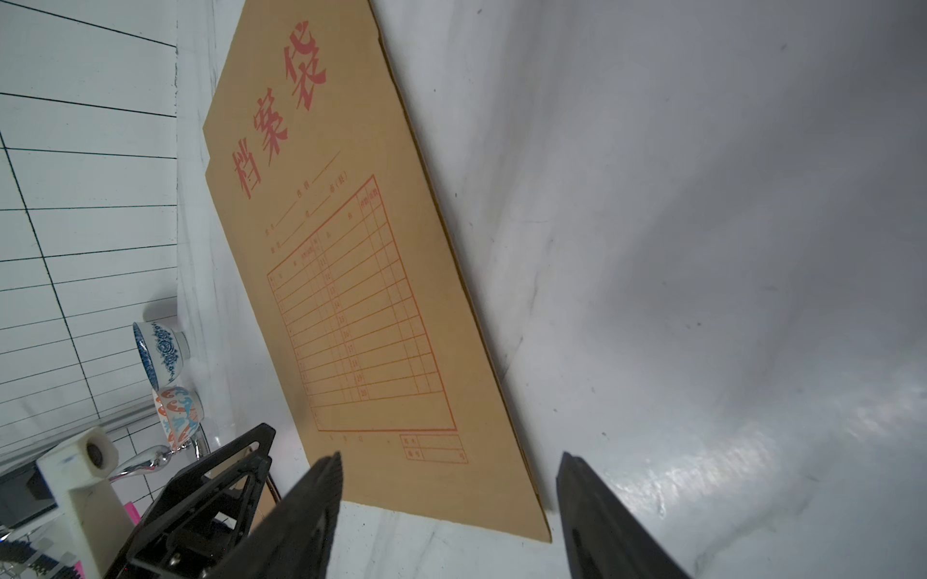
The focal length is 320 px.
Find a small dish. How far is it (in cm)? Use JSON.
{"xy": [162, 344], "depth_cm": 56.2}
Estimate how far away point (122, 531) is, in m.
0.226
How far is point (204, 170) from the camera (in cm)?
35.6
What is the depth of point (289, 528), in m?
0.068
